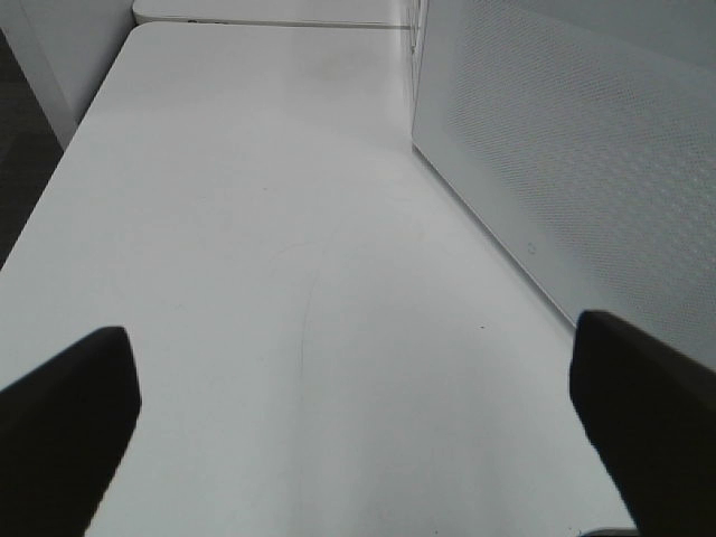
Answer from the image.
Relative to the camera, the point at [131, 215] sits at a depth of 19 inches.
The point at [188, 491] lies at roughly 13 inches from the camera.
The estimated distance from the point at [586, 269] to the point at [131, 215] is 14 inches.
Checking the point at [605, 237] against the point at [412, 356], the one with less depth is the point at [605, 237].
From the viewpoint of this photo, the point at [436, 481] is 14 inches away.
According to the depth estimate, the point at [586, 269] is 15 inches from the camera.
